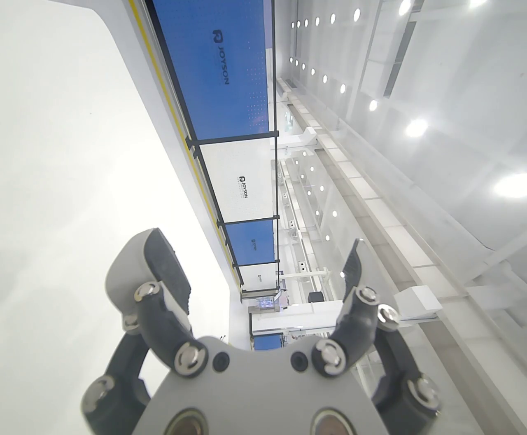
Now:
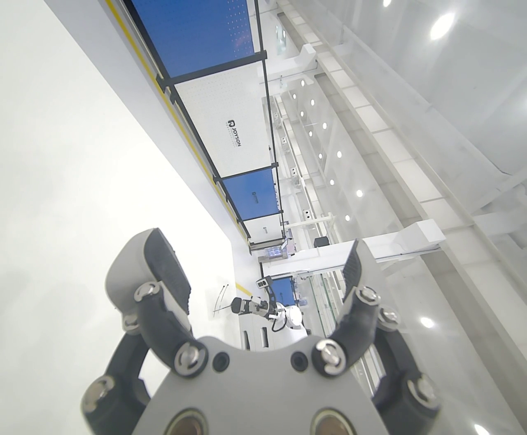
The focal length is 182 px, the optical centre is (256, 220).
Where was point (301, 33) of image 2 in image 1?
[305, 119]
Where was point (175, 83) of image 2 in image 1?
[200, 144]
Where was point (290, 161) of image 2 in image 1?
[289, 214]
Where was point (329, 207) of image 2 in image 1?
[324, 261]
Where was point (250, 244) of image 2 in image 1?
[242, 292]
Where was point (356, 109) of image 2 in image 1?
[350, 179]
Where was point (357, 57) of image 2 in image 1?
[350, 139]
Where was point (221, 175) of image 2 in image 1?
[225, 220]
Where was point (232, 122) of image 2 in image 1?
[243, 177]
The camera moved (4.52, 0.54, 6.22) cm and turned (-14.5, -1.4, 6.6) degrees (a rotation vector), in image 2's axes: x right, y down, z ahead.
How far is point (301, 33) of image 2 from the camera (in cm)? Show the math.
In image 1: (305, 119)
Lens distortion: small
Corrected for the turn = (305, 119) rotated by (14.5, 1.4, -6.6) degrees = (303, 39)
Disparity in y = 39 - 33 = 6 px, too small to triangulate
Depth by eye ≈ 518.8 cm
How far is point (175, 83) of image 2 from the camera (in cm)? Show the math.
In image 1: (200, 144)
Lens distortion: small
Corrected for the turn = (200, 144) rotated by (14.5, 1.4, -6.6) degrees = (184, 91)
Disparity in x = 184 - 175 = 9 px, too small to triangulate
Depth by eye ≈ 137.4 cm
